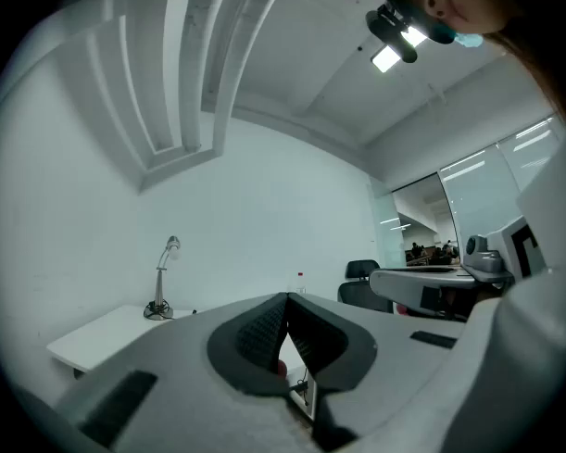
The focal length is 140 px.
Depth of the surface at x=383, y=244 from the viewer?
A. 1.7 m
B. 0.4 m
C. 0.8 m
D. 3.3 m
A
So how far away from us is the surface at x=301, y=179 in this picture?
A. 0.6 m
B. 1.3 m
B
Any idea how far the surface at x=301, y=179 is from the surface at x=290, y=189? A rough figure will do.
0.2 m
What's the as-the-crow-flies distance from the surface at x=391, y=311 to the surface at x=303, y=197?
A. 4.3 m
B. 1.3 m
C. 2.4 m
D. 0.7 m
B
